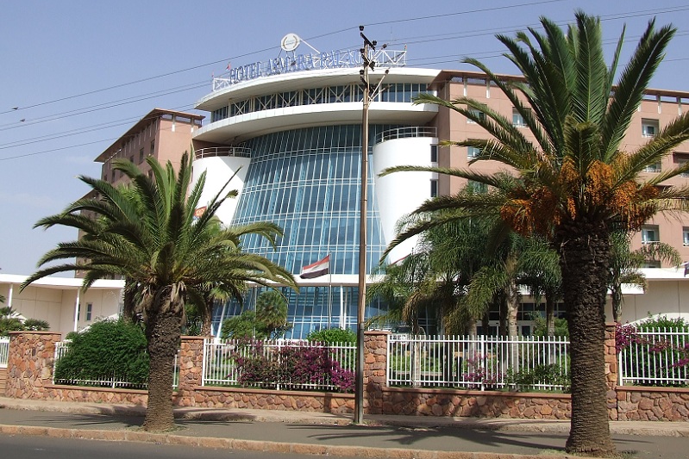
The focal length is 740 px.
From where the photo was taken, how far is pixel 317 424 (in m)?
17.5

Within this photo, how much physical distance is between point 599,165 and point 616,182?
51cm

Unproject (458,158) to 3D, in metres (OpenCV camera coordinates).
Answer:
(6.87, -4.27, 44.48)

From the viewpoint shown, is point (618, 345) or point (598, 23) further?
point (618, 345)

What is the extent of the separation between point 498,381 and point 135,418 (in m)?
9.46

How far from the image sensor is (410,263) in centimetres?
2682

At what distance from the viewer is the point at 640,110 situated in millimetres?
48129

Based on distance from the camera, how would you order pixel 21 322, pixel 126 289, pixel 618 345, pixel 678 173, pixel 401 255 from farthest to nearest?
pixel 401 255, pixel 21 322, pixel 126 289, pixel 618 345, pixel 678 173

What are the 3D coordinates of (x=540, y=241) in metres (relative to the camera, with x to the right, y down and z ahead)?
(5.68, 0.35, 21.38)

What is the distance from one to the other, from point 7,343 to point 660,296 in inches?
1273

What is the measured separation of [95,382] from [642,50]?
18.1 m

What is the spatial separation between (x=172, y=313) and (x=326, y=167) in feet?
119

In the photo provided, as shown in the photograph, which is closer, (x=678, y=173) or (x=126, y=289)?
(x=678, y=173)

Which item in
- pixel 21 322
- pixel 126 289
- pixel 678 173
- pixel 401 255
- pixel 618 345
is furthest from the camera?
pixel 401 255

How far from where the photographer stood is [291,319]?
1793 inches

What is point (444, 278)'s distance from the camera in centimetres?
2516

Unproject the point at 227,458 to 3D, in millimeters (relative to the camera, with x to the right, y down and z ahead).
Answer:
(-2050, 4010, 12917)

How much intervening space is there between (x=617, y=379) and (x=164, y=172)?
11611mm

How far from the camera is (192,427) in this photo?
55.0 ft

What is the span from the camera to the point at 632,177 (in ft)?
41.6

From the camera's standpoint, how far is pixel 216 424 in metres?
17.5

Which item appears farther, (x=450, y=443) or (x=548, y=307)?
(x=548, y=307)

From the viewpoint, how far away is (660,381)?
56.4 feet
